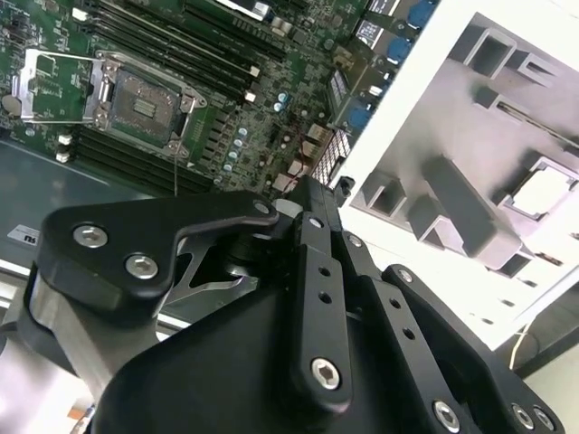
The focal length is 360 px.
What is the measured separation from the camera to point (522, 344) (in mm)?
1723

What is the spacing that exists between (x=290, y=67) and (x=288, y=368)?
11.61 inches

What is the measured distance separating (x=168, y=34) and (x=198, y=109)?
0.217 feet

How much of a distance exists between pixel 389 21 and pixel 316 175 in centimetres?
13.5

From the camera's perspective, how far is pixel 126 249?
73 millimetres

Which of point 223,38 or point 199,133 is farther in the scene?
point 199,133

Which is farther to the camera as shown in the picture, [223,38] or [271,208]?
[223,38]

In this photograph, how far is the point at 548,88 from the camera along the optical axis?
32.4 cm

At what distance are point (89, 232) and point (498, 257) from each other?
266 millimetres

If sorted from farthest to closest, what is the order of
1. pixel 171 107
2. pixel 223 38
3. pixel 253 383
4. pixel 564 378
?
pixel 564 378
pixel 171 107
pixel 223 38
pixel 253 383

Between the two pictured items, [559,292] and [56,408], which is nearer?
[56,408]

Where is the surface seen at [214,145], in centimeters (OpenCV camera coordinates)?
(-7.1, -6.8, 34.6)

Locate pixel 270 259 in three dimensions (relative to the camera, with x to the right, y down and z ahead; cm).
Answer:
(-0.6, 1.4, 11.2)

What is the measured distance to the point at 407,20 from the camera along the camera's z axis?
0.191m

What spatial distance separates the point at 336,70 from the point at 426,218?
0.177 m

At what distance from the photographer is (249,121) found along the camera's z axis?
0.339 m

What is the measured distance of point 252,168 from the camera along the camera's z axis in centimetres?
36.5

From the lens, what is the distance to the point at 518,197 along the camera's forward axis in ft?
1.207

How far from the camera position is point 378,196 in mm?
371

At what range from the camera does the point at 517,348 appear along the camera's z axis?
173.3 centimetres

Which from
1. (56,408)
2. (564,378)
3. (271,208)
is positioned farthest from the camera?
(564,378)

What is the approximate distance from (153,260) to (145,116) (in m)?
0.302

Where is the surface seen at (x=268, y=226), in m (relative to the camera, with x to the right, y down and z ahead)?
(-0.006, 0.003, 0.108)
